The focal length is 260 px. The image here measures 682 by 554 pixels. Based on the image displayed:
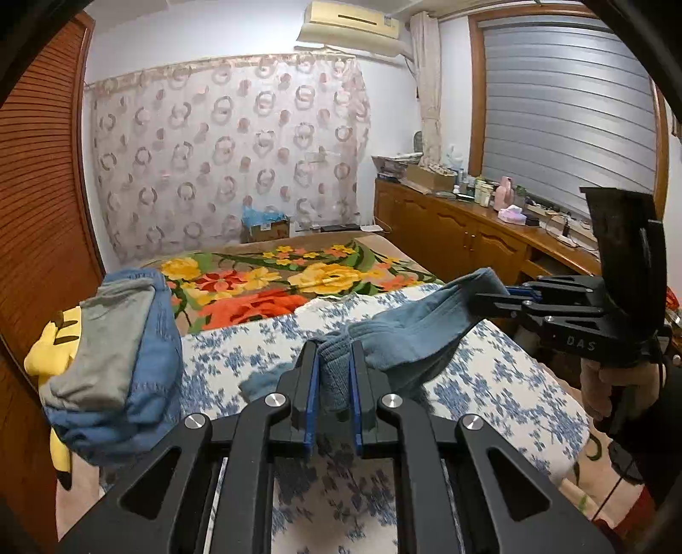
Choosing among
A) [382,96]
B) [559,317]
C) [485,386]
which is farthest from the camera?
[382,96]

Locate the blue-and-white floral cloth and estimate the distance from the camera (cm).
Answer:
(490, 384), 32.5 cm

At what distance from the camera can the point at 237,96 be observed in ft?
4.795

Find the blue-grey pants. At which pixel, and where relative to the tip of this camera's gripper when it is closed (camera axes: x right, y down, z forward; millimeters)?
(420,333), offset (56, -4, 34)

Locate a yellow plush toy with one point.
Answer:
(47, 350)

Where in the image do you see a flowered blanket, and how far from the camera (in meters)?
(273, 281), 1.082 meters

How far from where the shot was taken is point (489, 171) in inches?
62.23

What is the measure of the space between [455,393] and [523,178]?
1.740 m

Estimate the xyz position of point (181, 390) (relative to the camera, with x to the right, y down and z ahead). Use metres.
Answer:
(-0.213, 0.144, 0.301)

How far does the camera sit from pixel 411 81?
179.2 cm

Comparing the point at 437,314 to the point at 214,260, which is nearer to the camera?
the point at 437,314

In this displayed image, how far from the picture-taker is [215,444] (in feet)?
0.197

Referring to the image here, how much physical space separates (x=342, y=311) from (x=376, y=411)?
39.4 cm

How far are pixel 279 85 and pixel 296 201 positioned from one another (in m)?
0.975

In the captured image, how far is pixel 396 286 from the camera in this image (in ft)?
3.528

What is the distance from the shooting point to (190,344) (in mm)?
378

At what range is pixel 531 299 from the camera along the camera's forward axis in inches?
6.74

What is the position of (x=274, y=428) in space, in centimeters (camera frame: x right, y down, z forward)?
(-1.8, 4.2, 6.8)

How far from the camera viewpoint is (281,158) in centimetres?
183.0

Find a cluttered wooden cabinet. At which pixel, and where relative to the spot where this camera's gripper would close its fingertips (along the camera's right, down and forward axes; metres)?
[469, 230], offset (0.815, -0.373, 1.295)

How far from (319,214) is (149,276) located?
1.918 metres
